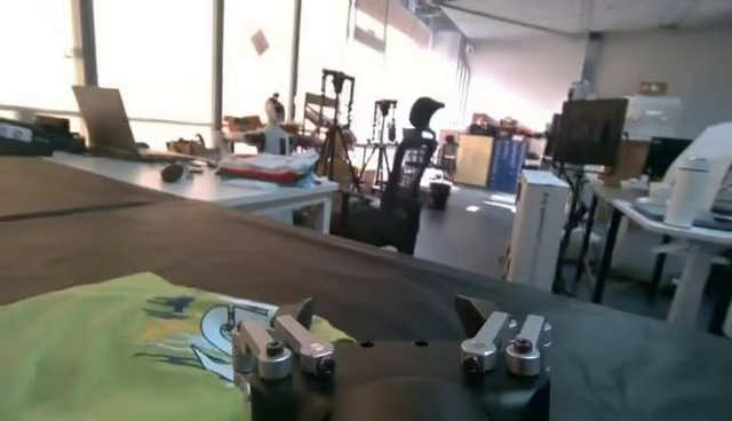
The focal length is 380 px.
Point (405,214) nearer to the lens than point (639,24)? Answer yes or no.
yes
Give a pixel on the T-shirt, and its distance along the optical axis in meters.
(104,342), 0.26 m
